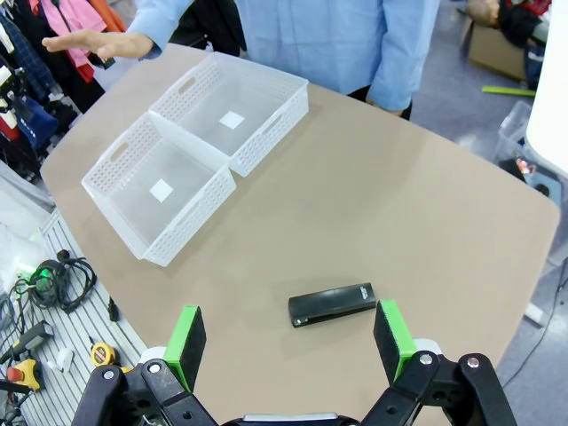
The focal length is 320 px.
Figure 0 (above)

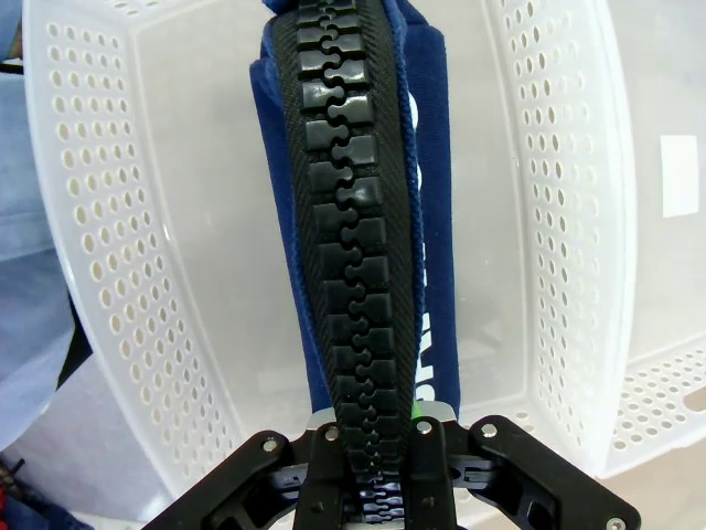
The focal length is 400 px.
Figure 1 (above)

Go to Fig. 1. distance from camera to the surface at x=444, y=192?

149 millimetres.

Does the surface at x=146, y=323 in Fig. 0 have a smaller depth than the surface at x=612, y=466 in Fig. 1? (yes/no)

No.

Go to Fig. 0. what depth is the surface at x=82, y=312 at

693 millimetres.

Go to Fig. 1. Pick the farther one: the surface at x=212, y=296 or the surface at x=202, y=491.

The surface at x=212, y=296.

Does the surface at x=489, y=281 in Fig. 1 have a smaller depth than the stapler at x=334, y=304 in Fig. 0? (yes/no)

Yes.

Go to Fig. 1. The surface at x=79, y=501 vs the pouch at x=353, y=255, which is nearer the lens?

The pouch at x=353, y=255.

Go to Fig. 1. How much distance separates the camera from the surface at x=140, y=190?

174 millimetres.

